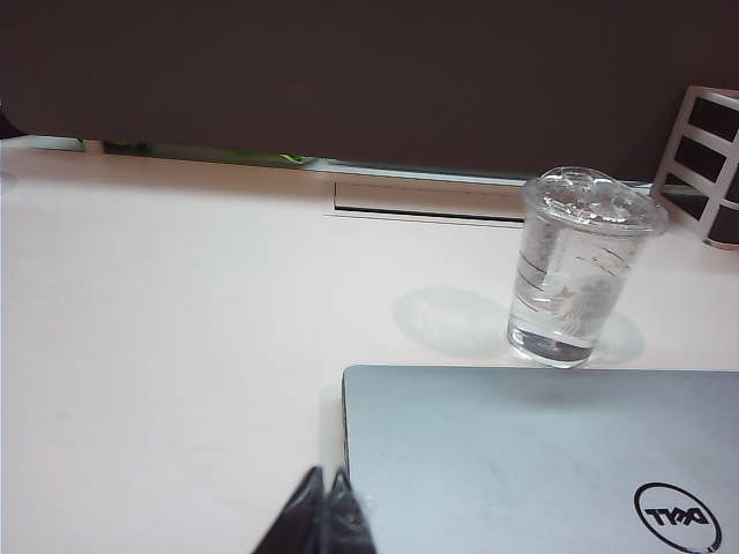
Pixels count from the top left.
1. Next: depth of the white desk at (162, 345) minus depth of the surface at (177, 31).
Roughly -25.4 centimetres
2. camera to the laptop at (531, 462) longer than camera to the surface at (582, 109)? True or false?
False
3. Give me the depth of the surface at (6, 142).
Roughly 67.7 centimetres
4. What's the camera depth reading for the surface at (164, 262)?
Roughly 45.7 centimetres
